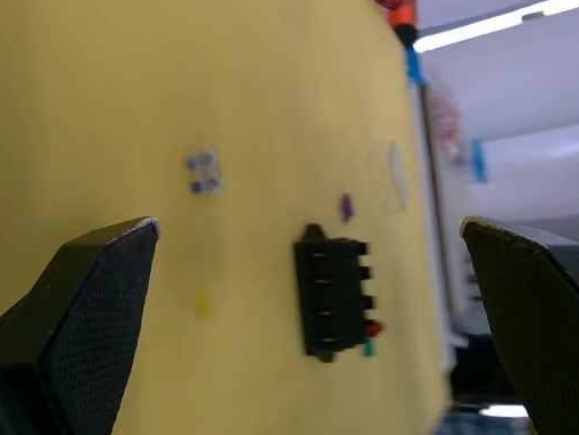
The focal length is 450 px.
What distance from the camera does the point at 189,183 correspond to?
17.4cm

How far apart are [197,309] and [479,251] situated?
4.23 inches

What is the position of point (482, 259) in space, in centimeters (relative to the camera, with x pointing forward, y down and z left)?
(9.7, 0.9, -4.1)

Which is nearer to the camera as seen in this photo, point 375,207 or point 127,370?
point 127,370

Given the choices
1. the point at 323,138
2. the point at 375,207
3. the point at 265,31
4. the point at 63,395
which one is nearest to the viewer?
the point at 63,395

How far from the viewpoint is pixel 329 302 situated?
0.834ft

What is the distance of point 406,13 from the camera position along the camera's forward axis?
60.5 cm

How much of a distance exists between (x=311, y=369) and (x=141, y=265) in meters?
0.179

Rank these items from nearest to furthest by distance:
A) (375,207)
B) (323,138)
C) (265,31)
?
(265,31)
(323,138)
(375,207)

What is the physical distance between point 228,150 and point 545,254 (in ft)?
0.486

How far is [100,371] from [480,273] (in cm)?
7.6

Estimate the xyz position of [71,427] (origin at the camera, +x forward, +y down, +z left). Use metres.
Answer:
(0.063, 0.030, 0.031)

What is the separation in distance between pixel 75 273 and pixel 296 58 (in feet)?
0.798

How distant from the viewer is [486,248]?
0.095m

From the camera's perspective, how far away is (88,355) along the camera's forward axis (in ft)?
0.220

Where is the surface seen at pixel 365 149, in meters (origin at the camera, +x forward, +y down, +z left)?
(0.392, -0.060, -0.066)

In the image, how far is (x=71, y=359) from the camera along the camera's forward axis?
0.062 meters

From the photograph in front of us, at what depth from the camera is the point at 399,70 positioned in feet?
1.875

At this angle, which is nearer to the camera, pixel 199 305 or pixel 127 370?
pixel 127 370

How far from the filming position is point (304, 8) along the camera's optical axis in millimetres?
305

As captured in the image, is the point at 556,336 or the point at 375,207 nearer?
the point at 556,336

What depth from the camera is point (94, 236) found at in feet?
0.270

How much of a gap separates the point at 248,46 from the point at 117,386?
19.3 cm
